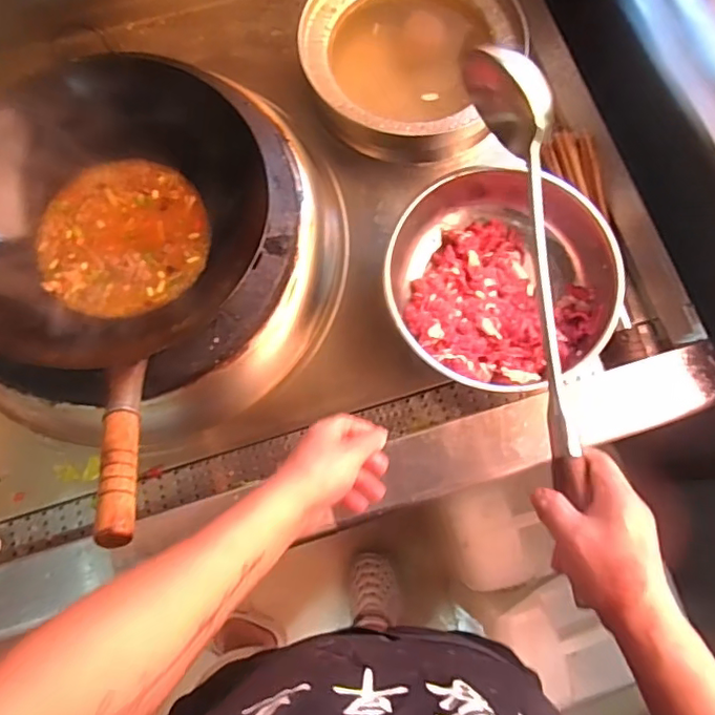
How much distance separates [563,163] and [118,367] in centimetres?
60.2

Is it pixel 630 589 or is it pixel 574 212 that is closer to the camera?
pixel 630 589

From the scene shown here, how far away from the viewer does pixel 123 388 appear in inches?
23.55

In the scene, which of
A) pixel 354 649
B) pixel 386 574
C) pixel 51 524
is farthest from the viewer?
pixel 386 574

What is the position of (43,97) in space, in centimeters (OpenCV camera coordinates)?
(-36.6, -30.4, 68.2)

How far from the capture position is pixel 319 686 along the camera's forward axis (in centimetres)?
34.8

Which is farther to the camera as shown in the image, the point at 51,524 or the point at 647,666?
the point at 51,524

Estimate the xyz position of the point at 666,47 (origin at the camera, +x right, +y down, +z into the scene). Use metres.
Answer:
(0.382, -0.383, 0.718)

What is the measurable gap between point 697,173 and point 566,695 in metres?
0.825

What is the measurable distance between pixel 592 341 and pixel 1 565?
2.394ft

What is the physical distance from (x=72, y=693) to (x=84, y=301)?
0.506 m

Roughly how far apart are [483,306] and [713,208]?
0.343 meters

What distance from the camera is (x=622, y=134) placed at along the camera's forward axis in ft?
3.059

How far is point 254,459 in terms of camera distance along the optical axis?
742mm

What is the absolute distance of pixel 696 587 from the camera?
3.205 feet

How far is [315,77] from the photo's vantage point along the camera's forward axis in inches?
31.56

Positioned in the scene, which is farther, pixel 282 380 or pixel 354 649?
pixel 282 380

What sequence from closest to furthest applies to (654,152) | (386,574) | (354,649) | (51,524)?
(354,649) → (51,524) → (654,152) → (386,574)

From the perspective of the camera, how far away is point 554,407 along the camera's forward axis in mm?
510

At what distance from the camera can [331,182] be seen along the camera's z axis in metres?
0.809

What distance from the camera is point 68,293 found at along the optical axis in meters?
0.737

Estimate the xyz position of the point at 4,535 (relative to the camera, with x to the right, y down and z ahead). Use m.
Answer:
(-0.417, 0.211, 0.711)

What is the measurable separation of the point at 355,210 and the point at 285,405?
28.5 cm
